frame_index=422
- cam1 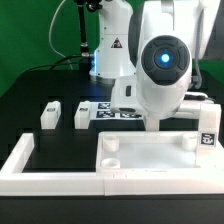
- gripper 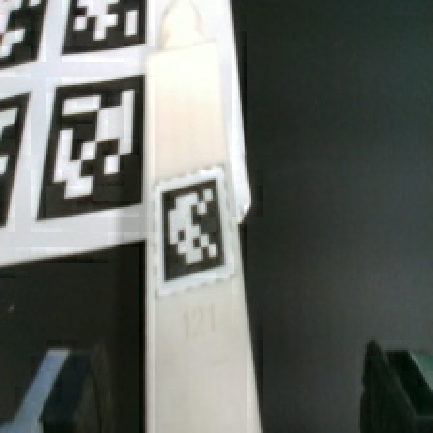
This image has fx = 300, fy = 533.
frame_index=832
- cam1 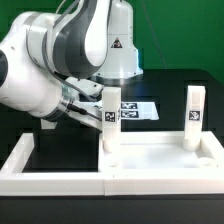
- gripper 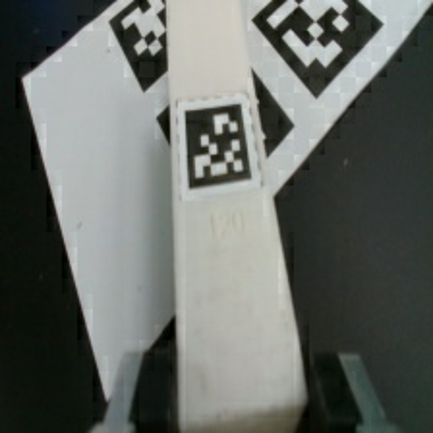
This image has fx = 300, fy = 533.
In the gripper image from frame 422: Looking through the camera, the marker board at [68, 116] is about 6.4 inches away.
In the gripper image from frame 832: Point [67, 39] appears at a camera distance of 7.3 inches.
